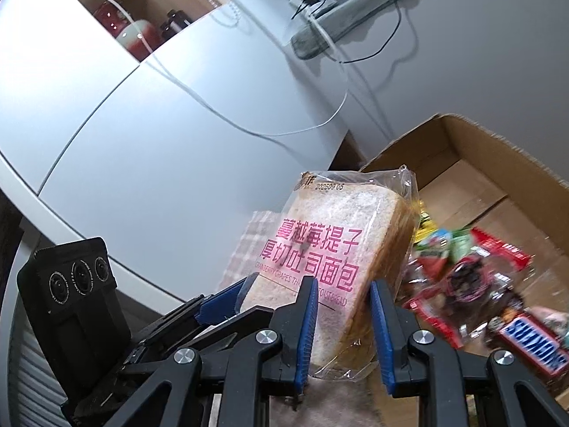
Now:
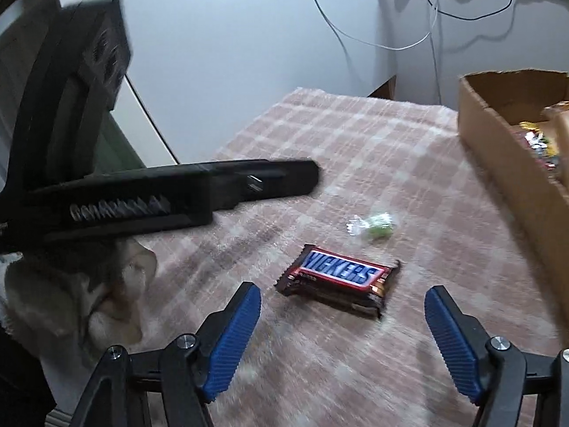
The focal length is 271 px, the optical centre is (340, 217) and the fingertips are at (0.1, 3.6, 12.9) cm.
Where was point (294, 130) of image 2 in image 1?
[254, 265]
